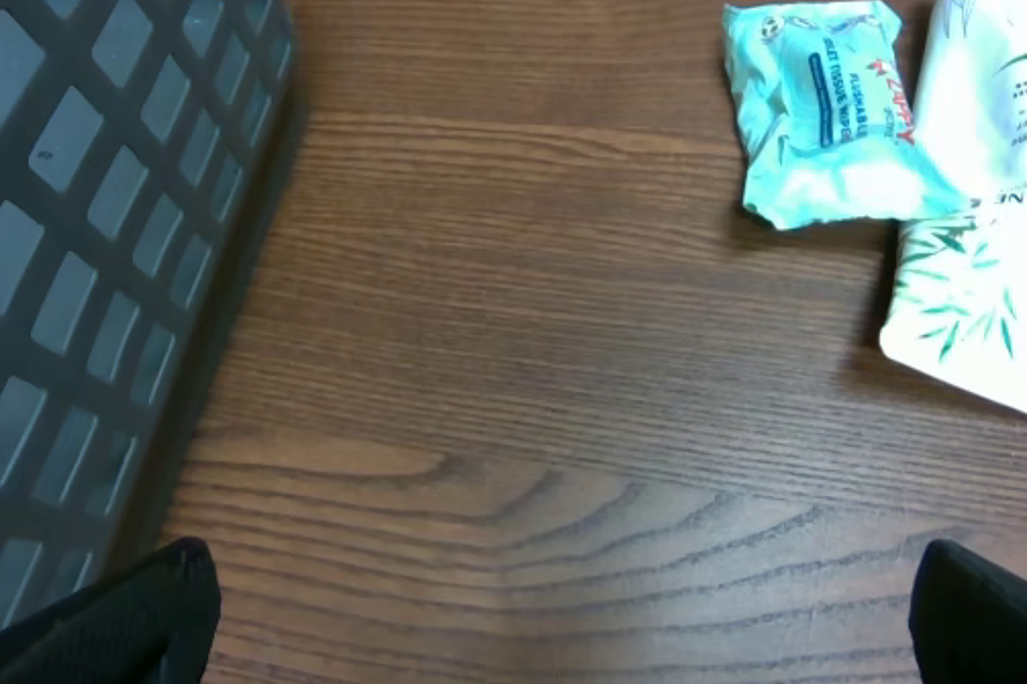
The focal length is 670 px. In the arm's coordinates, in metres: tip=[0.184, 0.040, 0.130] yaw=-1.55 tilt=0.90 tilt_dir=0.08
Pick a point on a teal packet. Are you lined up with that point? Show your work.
Teal packet: pixel (840, 168)
Where the gripper would land if lowered vertically: (582, 620)
Gap right in the picture ≈ 0.101 m
Gap up in the picture ≈ 0.157 m
Picture right, in the arm's axes = (cos(yaw), sin(yaw)) = (cos(-1.55), sin(-1.55)) = (0.021, -1.000)
Picture up, in the arm's axes = (-sin(yaw), cos(yaw)) = (1.000, 0.021)
Move = gap right × picture right + gap up × picture up = 0.101 × (0.021, -1.000) + 0.157 × (1.000, 0.021) = (0.159, -0.098) m
Target = tip + move = (0.184, 0.040) + (0.159, -0.098) = (0.343, -0.058) m
Length of the move = √(0.159² + (-0.098)²) = 0.187 m
Lined up (within 0.02 m)? 0.187 ≥ 0.02, so no
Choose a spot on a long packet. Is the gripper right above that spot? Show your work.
Long packet: pixel (974, 329)
Where the gripper would land if lowered vertically: (582, 620)
Gap right in the picture ≈ 0.138 m
Gap up in the picture ≈ 0.091 m
Picture right, in the arm's axes = (cos(yaw), sin(yaw)) = (cos(-1.55), sin(-1.55)) = (0.021, -1.000)
Picture up, in the arm's axes = (-sin(yaw), cos(yaw)) = (1.000, 0.021)
Move = gap right × picture right + gap up × picture up = 0.138 × (0.021, -1.000) + 0.091 × (1.000, 0.021) = (0.094, -0.136) m
Target = tip + move = (0.184, 0.040) + (0.094, -0.136) = (0.278, -0.096) m
Length of the move = √(0.094² + (-0.136)²) = 0.165 m
Lined up (within 0.02 m)? 0.165 ≥ 0.02, so no
